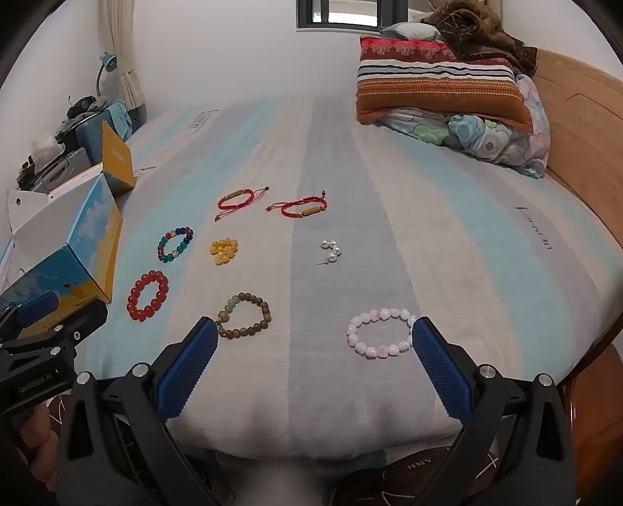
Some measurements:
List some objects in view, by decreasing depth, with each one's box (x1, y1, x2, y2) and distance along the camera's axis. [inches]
1. floral quilt: [378, 74, 550, 178]; 21.9 in
2. red braided bracelet: [215, 186, 269, 221]; 16.4 in
3. multicolored bead bracelet: [157, 227, 194, 263]; 13.5 in
4. red bead bracelet: [127, 270, 169, 322]; 9.6 in
5. brown bead bracelet: [215, 292, 272, 339]; 9.5 in
6. pink white bead bracelet: [347, 308, 417, 358]; 8.7 in

